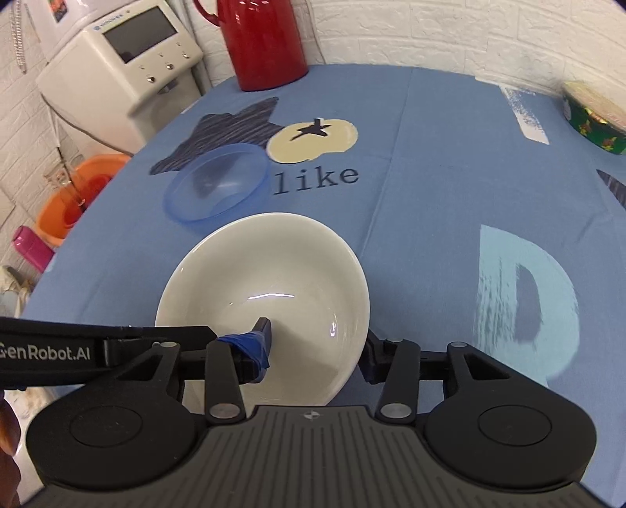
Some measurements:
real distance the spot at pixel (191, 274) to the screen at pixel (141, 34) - 59.5 centimetres
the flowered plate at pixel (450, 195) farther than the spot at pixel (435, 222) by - No flowered plate visible
